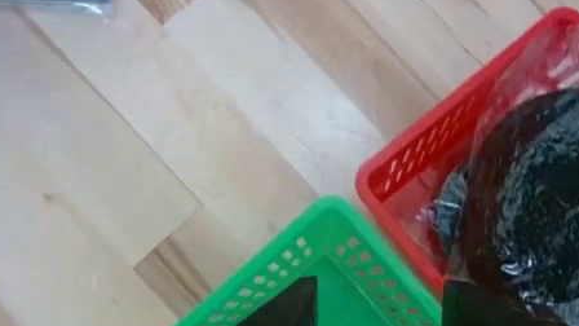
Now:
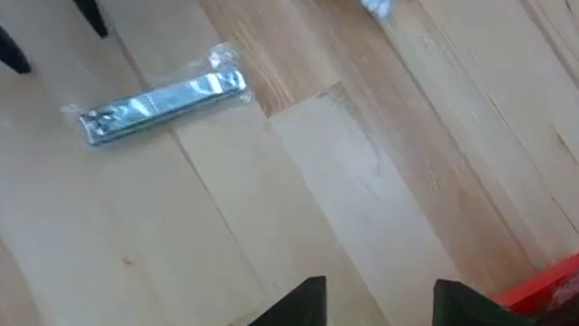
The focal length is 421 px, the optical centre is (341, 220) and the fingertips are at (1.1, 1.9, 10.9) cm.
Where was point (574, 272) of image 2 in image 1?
[477, 93]
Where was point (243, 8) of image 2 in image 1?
out of view
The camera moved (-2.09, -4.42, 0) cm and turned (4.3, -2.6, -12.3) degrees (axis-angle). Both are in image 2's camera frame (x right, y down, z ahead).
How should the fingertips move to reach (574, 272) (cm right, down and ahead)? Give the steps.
In image 1: (477, 93)
Lens distortion: small
Corrected for the turn = (477, 93) rotated by (-4.3, 2.6, 12.3) degrees = (517, 158)
Parallax in y = 158 - 272 = -114 px
Pixels from centre = 158 - 220 = -62 px
Depth = (focal length * move down - pixels from centre * move ahead) / parallax = (421 * (-4.42) - (-62) * 0) / (-114) = (-1860.82 - 0) / (-114) = -1860.82 / (-114) = 16.3 cm
Right of the camera = (x - centre x) * depth / focal length = (574 - 341) * 16.3 / 421 = 9.0 cm
Down from the camera = (y - centre y) * depth / focal length = (272 - 220) * 16.3 / 421 = 2.0 cm
From the fingertips = (right, down, depth) - fingertips = (9.0, 2.0, 16.3) - (1.1, 1.9, 10.9) = (7.9, 0.1, 5.4) cm
Would the fingertips close on that exact spot? no
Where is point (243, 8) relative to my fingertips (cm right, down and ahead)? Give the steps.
In image 1: out of view, so can't triangulate
Estimated depth: about 22.2 cm
Right of the camera = (x - centre x) * depth / focal length = (243 - 341) * 22.2 / 421 = -5.2 cm
Down from the camera = (y - centre y) * depth / focal length = (8 - 220) * 22.2 / 421 = -11.2 cm
From the fingertips = (right, down, depth) - fingertips = (-5.2, -11.2, 22.2) - (1.1, 1.9, 10.9) = (-6.3, -13.1, 11.3) cm
Would the fingertips close on that exact spot? no
